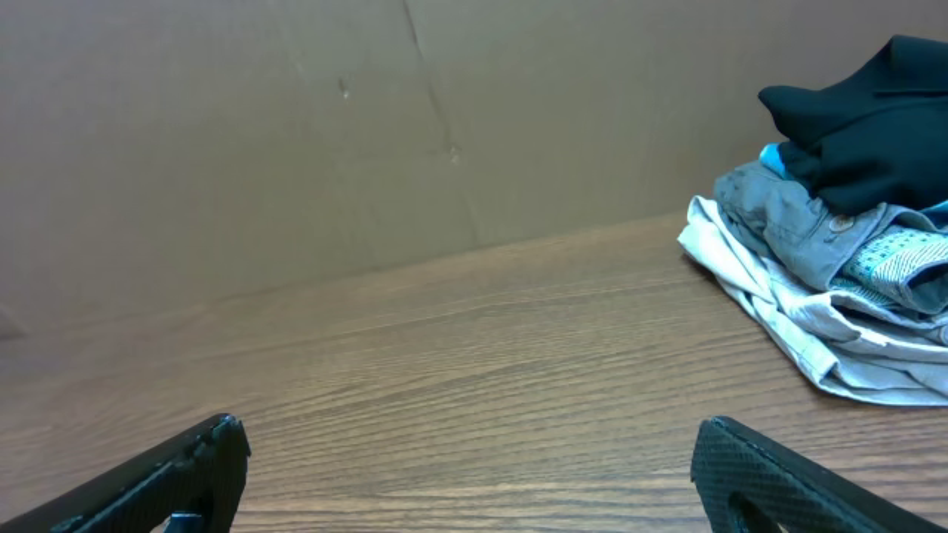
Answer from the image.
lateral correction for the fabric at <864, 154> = right
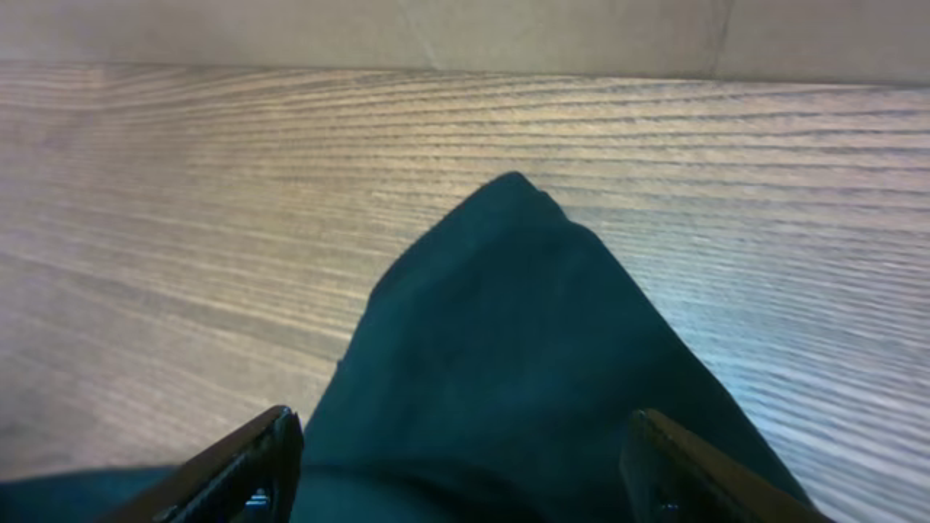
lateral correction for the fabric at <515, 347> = right
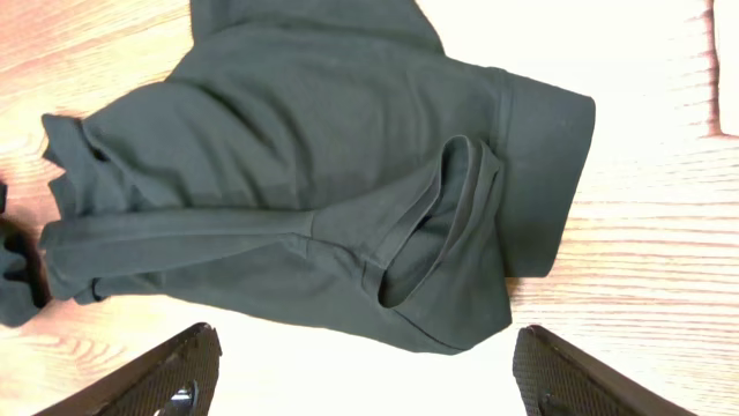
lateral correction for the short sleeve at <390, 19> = right
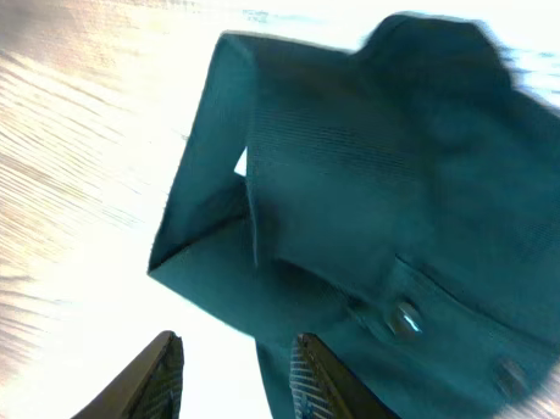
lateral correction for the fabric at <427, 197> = right
